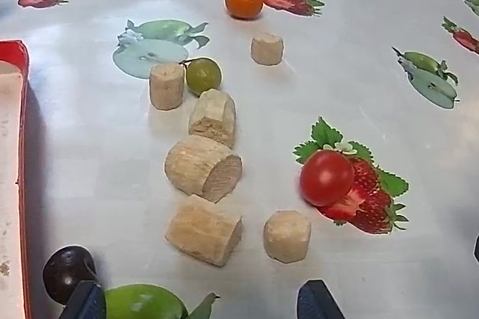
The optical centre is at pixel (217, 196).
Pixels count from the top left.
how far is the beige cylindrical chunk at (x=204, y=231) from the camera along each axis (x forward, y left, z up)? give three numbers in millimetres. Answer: (185, -2, -21)
